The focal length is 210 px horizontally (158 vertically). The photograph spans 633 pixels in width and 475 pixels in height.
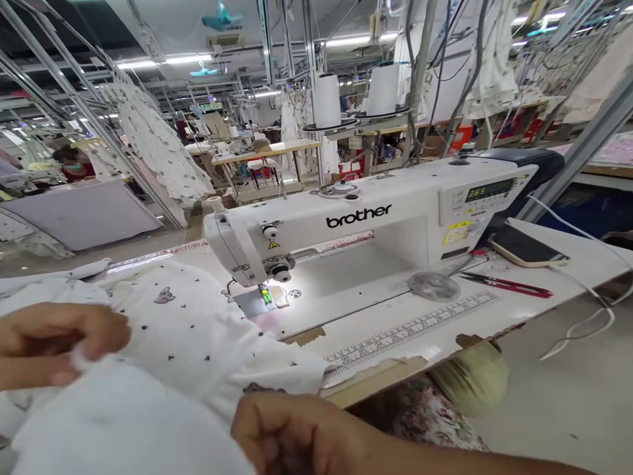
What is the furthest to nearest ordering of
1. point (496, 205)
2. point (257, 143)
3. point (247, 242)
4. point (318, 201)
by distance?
point (257, 143), point (496, 205), point (318, 201), point (247, 242)

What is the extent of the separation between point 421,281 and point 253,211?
317 millimetres

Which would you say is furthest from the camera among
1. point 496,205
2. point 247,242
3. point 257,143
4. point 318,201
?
point 257,143

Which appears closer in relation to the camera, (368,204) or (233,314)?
(368,204)

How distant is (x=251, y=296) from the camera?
0.37 metres

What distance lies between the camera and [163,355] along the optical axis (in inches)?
10.84

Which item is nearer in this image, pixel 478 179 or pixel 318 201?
pixel 318 201

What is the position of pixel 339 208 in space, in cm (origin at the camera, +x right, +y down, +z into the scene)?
(2.6, -4.6, 25.1)

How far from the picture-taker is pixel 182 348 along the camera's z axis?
0.931 ft

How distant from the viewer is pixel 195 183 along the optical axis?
6.648 ft

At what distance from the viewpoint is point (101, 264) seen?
492 mm

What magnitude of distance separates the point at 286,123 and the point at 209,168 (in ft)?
5.02

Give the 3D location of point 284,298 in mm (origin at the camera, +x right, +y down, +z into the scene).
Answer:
(-59, 143, 361)

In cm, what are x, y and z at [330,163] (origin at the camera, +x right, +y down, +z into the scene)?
(15.8, -123.0, 260.8)

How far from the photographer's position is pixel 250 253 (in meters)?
0.23

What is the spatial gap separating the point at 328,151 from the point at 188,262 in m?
2.49

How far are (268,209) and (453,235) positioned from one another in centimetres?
31.7

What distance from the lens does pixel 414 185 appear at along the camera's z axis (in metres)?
0.28

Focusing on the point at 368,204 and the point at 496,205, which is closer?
the point at 368,204

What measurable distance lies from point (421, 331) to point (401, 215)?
0.696ft

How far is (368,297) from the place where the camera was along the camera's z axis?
14.16 inches

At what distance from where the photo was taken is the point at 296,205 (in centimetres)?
25.9

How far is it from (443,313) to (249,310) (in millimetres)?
299
